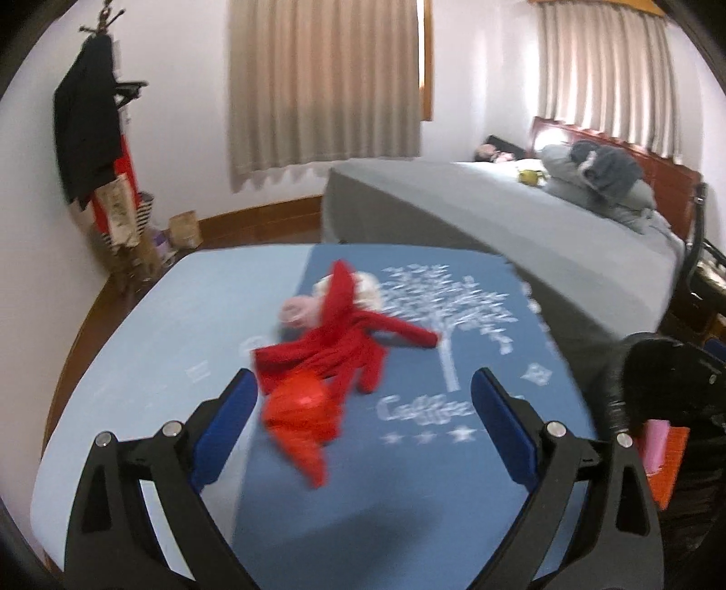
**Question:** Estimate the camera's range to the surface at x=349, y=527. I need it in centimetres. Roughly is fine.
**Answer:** 14 centimetres

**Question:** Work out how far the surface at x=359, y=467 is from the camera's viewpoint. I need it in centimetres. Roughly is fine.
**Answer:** 18 centimetres

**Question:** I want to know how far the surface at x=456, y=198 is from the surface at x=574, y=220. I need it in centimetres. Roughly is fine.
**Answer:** 52 centimetres

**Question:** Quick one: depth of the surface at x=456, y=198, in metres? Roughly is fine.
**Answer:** 0.94 metres

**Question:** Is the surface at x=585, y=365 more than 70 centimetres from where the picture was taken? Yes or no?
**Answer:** no

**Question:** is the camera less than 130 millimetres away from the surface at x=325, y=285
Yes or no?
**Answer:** no

